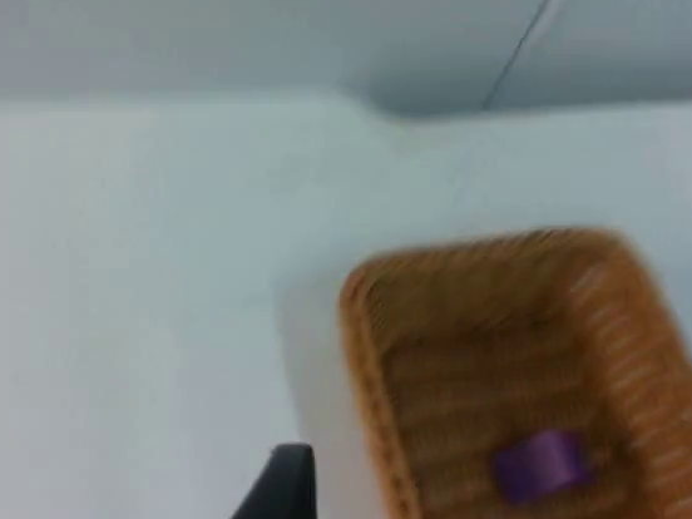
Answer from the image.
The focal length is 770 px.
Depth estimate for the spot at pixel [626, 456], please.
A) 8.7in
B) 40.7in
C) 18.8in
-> C)
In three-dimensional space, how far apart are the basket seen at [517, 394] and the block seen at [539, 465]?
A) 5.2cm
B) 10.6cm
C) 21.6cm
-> A)
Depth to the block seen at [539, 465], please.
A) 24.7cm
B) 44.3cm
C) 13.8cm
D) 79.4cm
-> B)
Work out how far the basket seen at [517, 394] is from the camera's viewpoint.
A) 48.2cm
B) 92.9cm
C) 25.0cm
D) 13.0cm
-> A)
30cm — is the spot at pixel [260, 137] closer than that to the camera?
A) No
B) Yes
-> A)
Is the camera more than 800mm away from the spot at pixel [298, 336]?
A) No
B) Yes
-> A)
